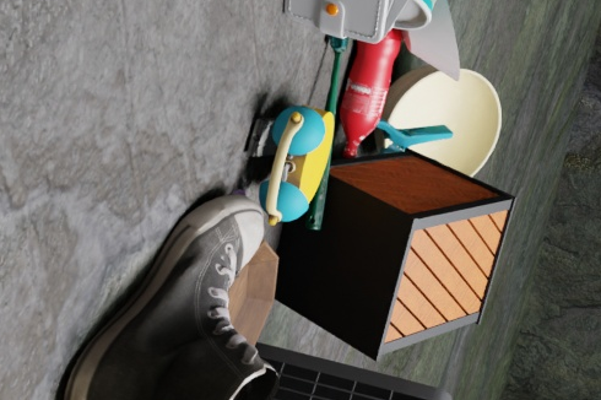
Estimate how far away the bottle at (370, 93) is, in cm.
111.6
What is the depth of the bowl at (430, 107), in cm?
126.3
